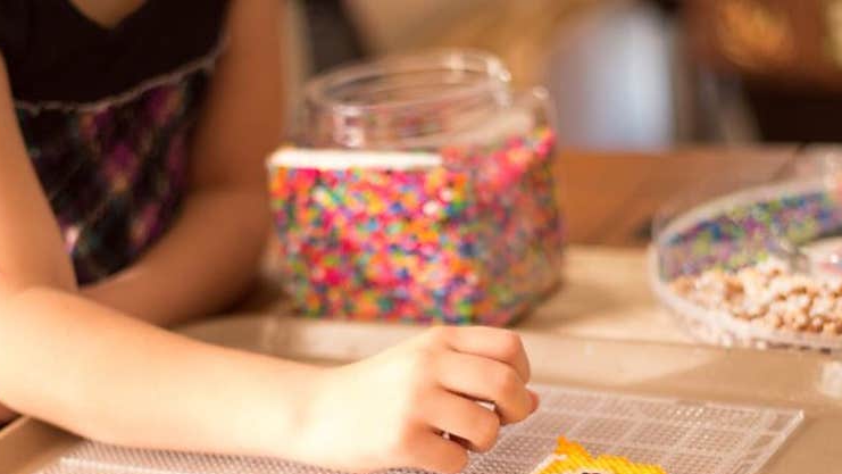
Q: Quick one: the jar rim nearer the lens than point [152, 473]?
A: No.
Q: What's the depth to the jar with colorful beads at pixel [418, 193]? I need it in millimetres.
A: 1200 millimeters.
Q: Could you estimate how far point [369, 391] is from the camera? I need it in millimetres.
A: 1019 millimeters.
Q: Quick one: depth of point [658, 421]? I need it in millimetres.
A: 1077 millimeters.
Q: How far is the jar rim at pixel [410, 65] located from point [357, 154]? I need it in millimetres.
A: 126 millimeters.
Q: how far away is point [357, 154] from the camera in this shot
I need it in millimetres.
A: 1222 millimeters.
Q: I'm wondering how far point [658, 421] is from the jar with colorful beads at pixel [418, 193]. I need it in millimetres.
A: 202 millimeters.
